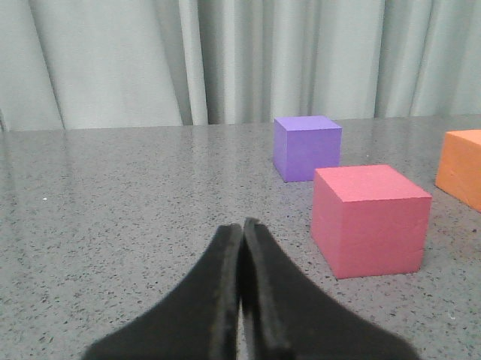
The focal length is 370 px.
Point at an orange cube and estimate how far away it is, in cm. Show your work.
Location: (458, 178)
Edges: (458, 130), (458, 199)
Size in pixels = 199 - 130 = 69 px
Physical size ≈ 6.6 cm
Distance from the camera = focal length × physical size / size in pixels = 370 × 6.6 / 69 = 35.4 cm
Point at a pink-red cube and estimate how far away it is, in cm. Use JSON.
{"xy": [371, 211], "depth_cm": 23.6}
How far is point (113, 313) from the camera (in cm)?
22.5
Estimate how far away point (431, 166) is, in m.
0.445
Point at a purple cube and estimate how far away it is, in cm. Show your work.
Location: (306, 140)
Edges: (273, 148), (340, 148)
Size in pixels = 340 - 273 = 67 px
Physical size ≈ 7.8 cm
Distance from the camera = focal length × physical size / size in pixels = 370 × 7.8 / 67 = 43.1 cm
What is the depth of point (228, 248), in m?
0.100
